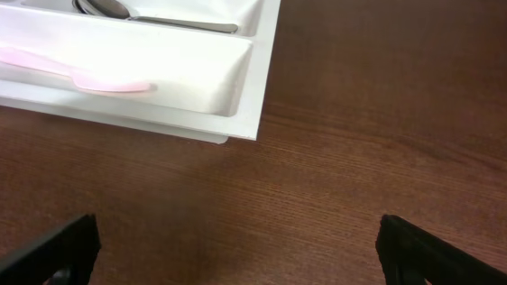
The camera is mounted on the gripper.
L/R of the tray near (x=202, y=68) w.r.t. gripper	left
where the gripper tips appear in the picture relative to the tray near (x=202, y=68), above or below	below
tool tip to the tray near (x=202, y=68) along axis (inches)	8.7
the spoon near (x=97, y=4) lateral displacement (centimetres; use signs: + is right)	-15.8
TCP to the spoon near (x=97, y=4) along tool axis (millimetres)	285
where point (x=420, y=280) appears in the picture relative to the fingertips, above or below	below
